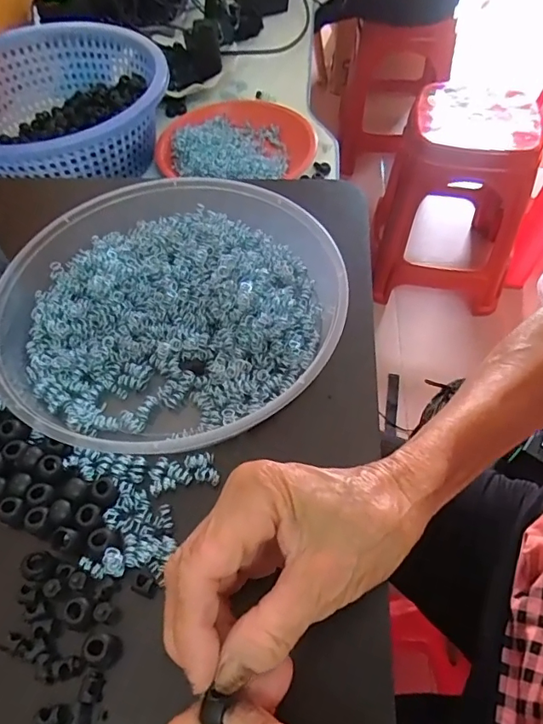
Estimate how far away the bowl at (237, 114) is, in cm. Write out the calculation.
Endpoints: (158, 138), (317, 139)
Actual size ≈ 20.0 cm
Apparent size = √((317 - 158)² + (139 - 138)²) = 159 px
Focal length ≈ 500 px
Distance from the camera = focal length · actual size / apparent size = 500 · 20.0 / 159 = 62.9 cm
